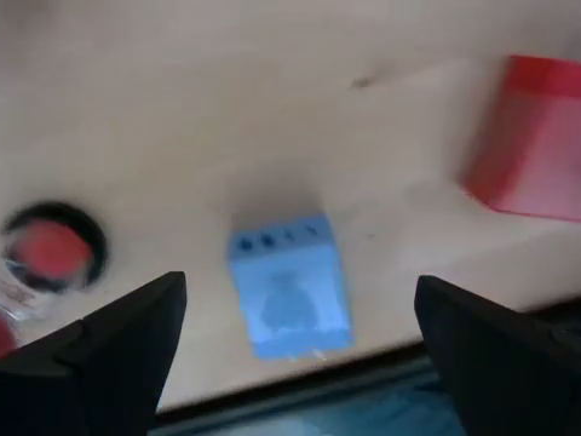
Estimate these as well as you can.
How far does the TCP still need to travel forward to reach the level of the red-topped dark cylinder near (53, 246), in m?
0.057 m.

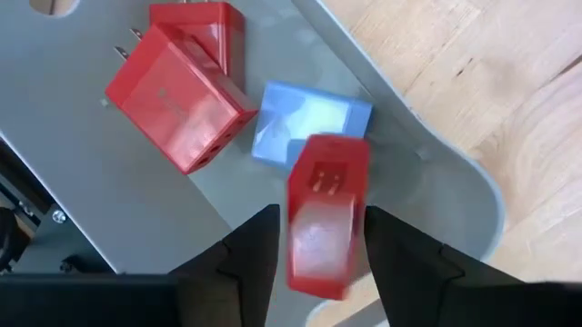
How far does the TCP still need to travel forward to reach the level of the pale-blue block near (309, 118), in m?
0.051 m.

